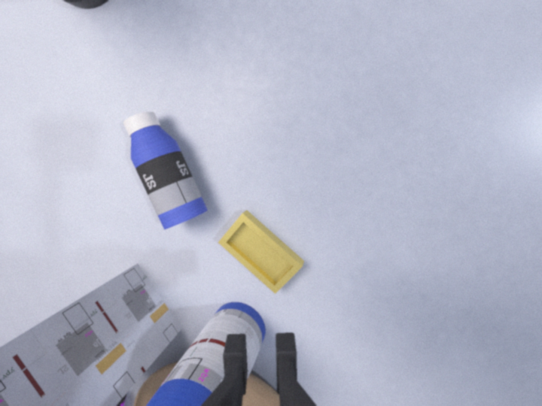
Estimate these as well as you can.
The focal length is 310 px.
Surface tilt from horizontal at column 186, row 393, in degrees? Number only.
90
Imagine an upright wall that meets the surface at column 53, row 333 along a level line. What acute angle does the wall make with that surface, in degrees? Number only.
0
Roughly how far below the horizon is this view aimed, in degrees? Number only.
72
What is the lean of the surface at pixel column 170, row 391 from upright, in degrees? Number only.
0
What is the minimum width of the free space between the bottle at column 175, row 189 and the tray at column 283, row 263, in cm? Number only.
2.8
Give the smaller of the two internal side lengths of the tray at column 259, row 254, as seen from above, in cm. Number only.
2.9
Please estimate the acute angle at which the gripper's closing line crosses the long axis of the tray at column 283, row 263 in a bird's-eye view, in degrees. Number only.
41
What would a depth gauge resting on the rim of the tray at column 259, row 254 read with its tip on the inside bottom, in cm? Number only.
0.8
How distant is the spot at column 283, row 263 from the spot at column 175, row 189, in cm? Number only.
12.6
